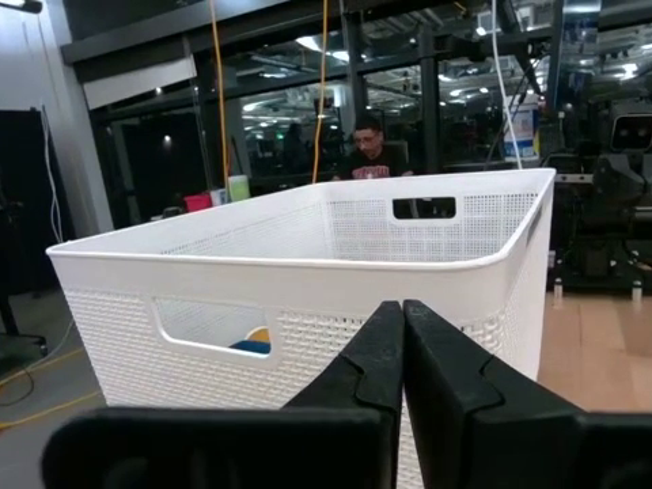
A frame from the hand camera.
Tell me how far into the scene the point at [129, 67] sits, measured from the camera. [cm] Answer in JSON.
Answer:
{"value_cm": 380}
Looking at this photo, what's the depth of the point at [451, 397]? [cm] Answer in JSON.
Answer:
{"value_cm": 6}
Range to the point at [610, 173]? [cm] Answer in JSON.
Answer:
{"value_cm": 49}
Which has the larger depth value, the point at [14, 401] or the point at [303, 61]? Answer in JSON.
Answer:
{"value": "point at [303, 61]"}
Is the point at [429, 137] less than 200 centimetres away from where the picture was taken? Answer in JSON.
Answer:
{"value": true}
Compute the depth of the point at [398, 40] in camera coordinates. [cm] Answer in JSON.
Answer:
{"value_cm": 326}
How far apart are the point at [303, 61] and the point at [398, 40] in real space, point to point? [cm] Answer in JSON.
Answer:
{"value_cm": 76}
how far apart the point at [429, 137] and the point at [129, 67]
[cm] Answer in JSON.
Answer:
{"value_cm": 346}
